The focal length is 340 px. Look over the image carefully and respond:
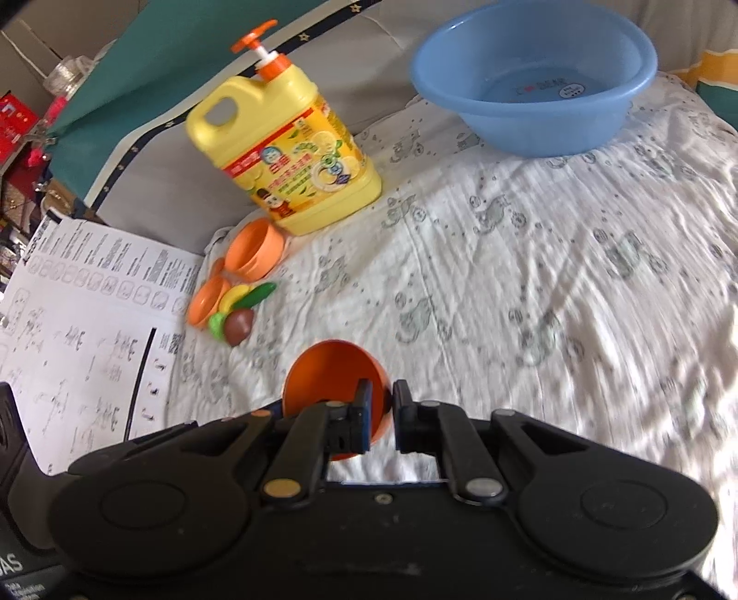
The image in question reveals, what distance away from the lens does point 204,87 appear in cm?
42.5

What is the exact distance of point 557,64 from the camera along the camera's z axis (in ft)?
1.10

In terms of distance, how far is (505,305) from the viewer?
26.2 cm

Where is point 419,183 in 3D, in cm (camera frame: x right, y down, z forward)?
(4.3, -13.7, 37.1)

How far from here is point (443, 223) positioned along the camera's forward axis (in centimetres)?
33.5

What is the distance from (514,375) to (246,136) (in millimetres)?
343

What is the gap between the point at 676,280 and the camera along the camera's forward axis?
188 mm

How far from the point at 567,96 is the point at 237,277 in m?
0.52

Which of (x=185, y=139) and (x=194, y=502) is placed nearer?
(x=194, y=502)

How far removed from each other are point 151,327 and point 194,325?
0.554ft

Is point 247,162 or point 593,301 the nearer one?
point 593,301

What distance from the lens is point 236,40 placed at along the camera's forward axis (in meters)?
0.35

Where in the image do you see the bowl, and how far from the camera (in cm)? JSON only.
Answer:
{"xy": [332, 383], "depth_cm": 16.5}

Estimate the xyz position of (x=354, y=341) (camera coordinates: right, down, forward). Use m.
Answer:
(-0.026, 0.034, 0.321)

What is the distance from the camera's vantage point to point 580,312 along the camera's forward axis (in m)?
0.22

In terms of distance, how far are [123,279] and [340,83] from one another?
56.1cm

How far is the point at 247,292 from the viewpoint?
1.451ft

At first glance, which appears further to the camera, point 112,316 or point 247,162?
point 112,316
